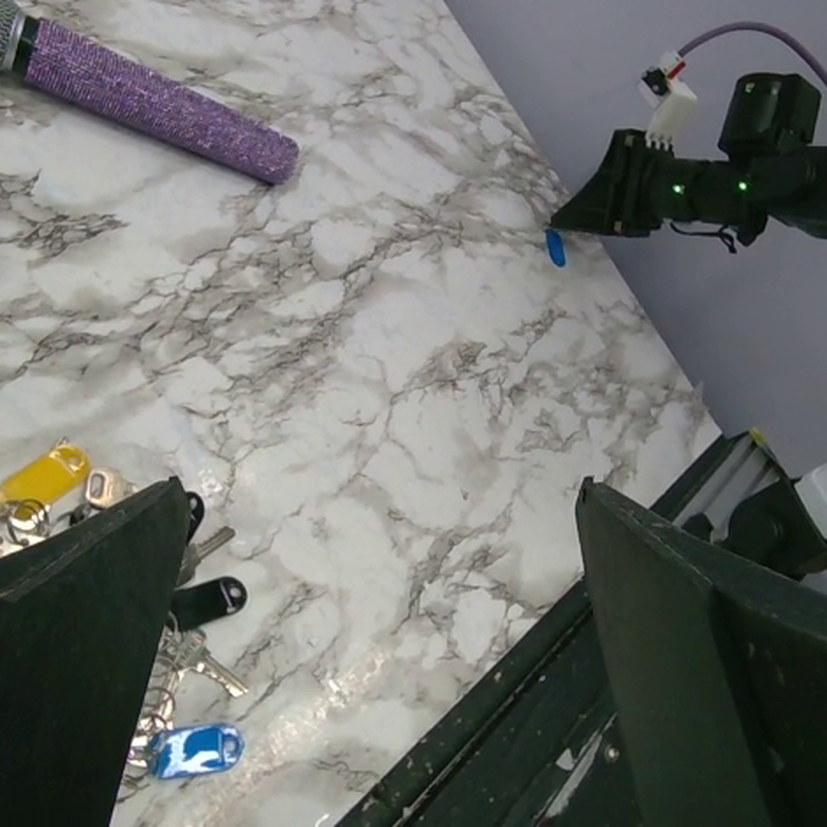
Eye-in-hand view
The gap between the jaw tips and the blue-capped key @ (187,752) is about 25.7 cm.
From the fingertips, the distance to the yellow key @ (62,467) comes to 27.1 cm.
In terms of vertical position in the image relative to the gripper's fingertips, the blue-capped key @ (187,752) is further down.
